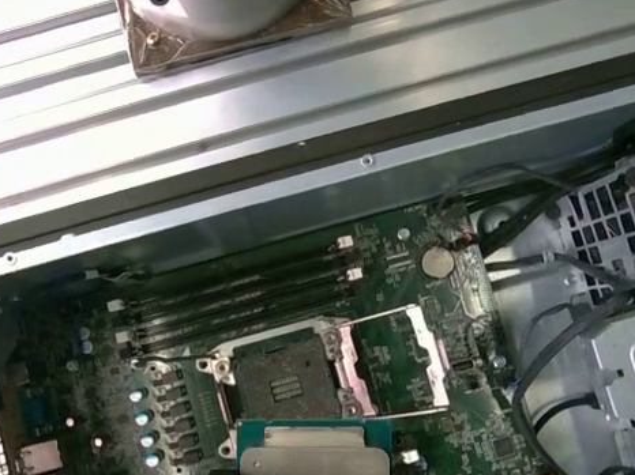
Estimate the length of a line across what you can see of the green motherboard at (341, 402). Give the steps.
Physical size ≈ 28.2 cm
Edge pixels: (62, 458), (511, 369)
Apparent size = sqrt((511 - 62)^2 + (458 - 369)^2) = 458 px
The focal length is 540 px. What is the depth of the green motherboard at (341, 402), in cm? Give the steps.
Distance from the camera = focal length * physical size / apparent size = 540 * 28.2 / 458 = 33.2 cm
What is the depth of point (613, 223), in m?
0.31
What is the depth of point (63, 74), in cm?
38.5
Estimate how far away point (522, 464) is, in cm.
33.5
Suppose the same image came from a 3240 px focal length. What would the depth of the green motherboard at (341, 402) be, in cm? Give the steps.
Distance from the camera = focal length * physical size / apparent size = 3240 * 28.2 / 458 = 199.5 cm
